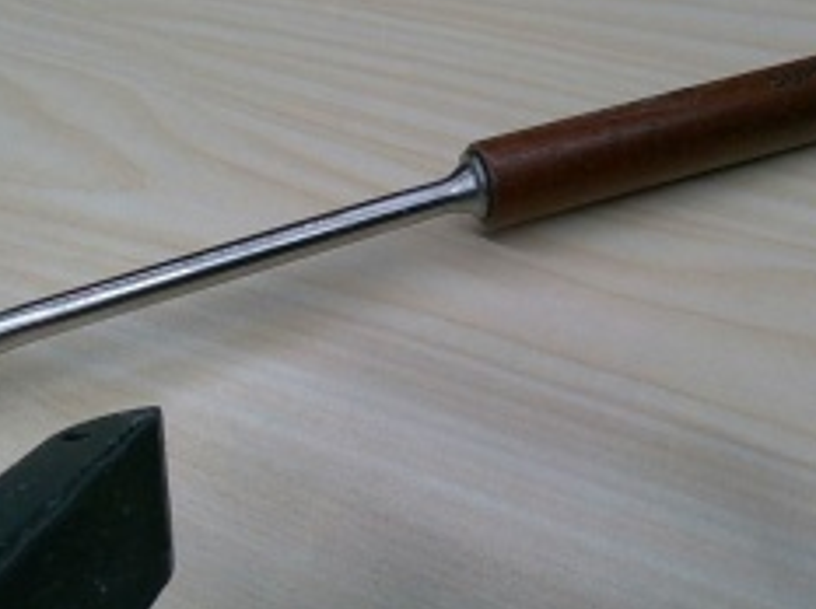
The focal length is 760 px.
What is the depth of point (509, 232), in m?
0.164
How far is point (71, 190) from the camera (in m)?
0.174
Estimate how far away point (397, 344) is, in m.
0.149
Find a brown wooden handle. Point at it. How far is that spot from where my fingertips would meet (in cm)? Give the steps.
Where the fingertips would meet: pixel (489, 428), depth: about 11.2 cm
Brown wooden handle: pixel (618, 148), depth: about 15.5 cm
Ahead = object depth - fingertip depth = 15.5 - 11.2 = 4.3 cm
Right of the fingertips: about 2.9 cm
Down from the fingertips: about -5.4 cm
Distance = sqrt(ahead^2 + right^2 + down^2) = sqrt(4.3^2 + 2.9^2 + (-5.4)^2) = 7.5 cm
